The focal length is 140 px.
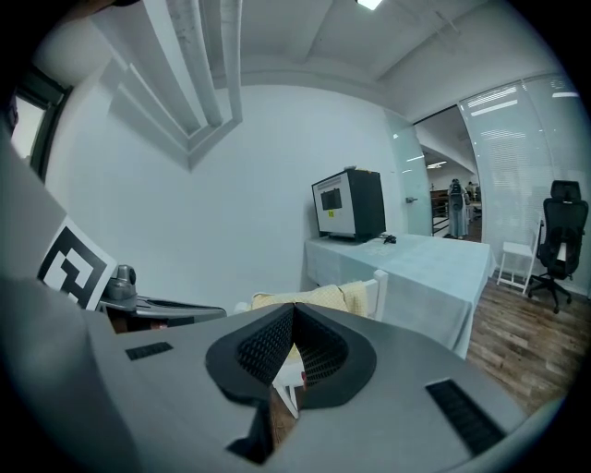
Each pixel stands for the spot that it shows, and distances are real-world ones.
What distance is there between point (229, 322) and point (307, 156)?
144.7cm

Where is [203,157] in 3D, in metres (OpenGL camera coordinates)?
(-0.828, 0.719, -1.027)

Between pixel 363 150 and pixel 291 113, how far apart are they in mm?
904

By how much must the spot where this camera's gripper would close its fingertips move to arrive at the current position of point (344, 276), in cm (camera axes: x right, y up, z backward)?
(29.7, -18.0, -66.2)

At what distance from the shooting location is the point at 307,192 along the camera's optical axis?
1.285 meters

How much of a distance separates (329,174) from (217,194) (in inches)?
42.42

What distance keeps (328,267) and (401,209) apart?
1450 millimetres

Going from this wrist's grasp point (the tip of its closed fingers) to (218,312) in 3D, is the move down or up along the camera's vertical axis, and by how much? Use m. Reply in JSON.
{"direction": "down", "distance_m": 0.025}

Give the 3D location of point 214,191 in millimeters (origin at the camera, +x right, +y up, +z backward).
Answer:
(-704, 396, -1091)

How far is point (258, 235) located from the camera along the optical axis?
1.222 metres

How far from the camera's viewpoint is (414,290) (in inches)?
14.26

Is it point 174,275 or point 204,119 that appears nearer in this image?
point 174,275

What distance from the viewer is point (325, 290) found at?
0.287 m

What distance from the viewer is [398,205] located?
1.554m

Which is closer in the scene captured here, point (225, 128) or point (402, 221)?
point (225, 128)

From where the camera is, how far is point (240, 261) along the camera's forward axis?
47.59 inches

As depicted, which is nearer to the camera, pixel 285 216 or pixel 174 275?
pixel 174 275

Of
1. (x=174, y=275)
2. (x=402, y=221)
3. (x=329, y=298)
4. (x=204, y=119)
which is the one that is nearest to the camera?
(x=329, y=298)

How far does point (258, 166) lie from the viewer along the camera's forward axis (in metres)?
1.154

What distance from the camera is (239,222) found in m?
1.173

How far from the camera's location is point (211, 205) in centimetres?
109.9

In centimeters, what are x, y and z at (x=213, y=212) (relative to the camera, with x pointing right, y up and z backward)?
(-71.1, 21.7, -110.9)

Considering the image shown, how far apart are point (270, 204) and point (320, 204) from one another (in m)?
0.449

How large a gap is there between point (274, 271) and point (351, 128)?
5.904ft

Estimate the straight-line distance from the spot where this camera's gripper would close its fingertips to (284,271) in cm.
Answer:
124.3

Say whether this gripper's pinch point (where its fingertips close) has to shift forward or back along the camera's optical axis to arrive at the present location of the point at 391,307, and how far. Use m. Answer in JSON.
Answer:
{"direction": "forward", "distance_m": 0.350}

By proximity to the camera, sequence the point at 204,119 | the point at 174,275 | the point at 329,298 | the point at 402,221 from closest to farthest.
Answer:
the point at 329,298 → the point at 174,275 → the point at 204,119 → the point at 402,221
